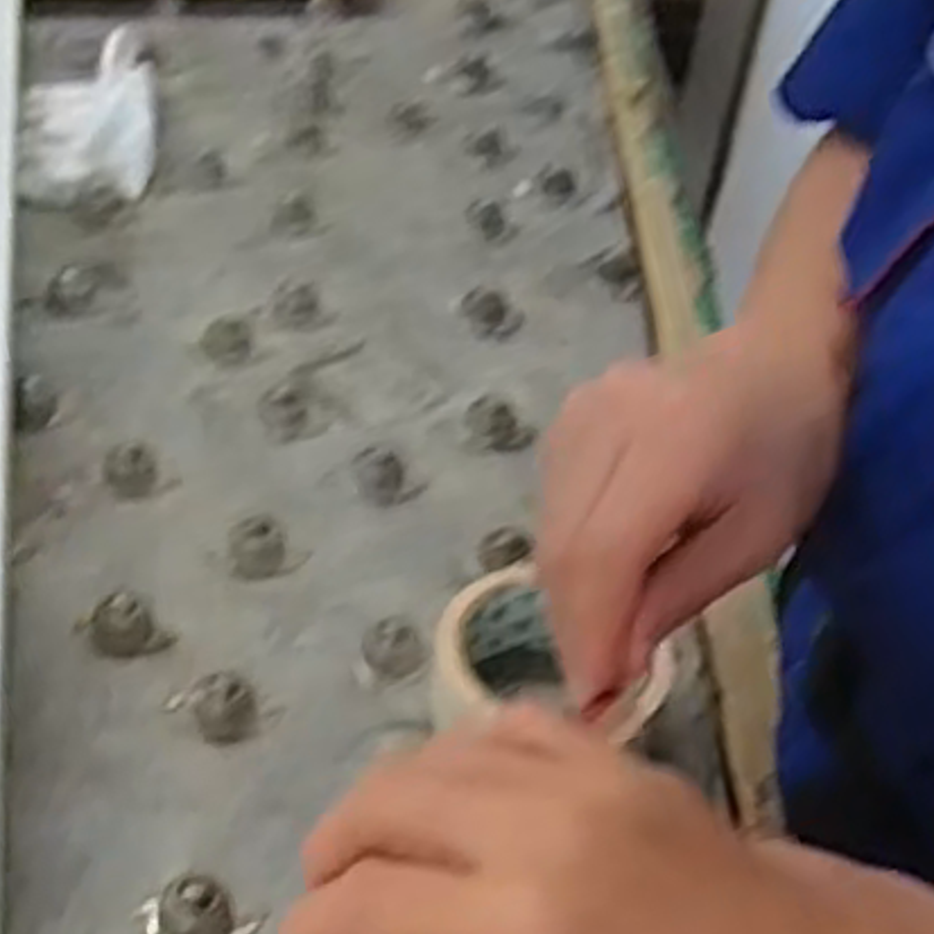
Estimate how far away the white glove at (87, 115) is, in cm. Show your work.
Endpoints: (122, 24), (122, 203)
True span ~ 11.6 cm
Span in pixels = 203 - 24 = 179 px
Focal length ~ 1390 px
Depth = focal length * true span / span in pixels = 1390 * 11.6 / 179 = 90.1 cm
